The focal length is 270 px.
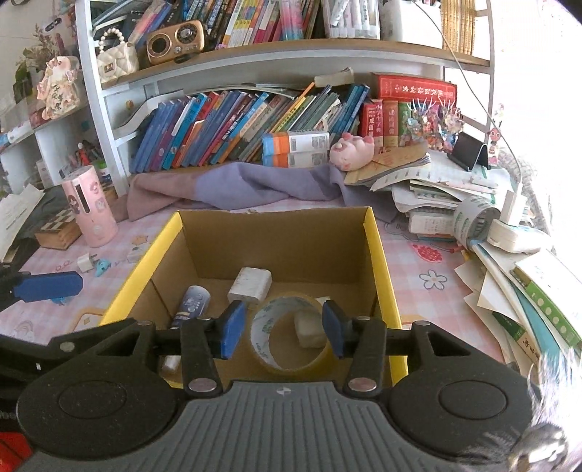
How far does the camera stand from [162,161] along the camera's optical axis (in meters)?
0.687

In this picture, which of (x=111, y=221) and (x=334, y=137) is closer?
(x=111, y=221)

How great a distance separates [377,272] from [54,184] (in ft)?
3.648

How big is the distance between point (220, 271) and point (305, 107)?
42.8 cm

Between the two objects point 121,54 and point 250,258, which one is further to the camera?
point 121,54

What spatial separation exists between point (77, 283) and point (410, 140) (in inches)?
28.76

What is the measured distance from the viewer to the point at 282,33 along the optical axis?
453 millimetres

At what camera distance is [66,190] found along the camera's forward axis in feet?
1.360

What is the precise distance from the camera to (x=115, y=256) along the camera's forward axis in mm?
466

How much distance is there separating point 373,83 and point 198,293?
2.005ft

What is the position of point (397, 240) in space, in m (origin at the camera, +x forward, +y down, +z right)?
(0.432, -0.003, 0.196)

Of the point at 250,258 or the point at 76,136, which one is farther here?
the point at 76,136

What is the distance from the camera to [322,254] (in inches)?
13.27

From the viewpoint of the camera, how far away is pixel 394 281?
0.361 metres

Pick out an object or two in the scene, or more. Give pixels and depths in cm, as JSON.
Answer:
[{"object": "spray bottle", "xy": [191, 307], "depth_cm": 31.5}, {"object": "tape roll", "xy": [291, 334], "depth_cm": 30.7}, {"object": "small white block", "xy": [309, 329], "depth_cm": 27.9}, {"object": "white charger", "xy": [251, 285], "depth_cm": 34.1}]

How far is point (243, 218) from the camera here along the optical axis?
32.2cm

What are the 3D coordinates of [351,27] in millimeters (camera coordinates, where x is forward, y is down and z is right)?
(378, -403, 131)

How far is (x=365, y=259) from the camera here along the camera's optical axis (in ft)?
0.989
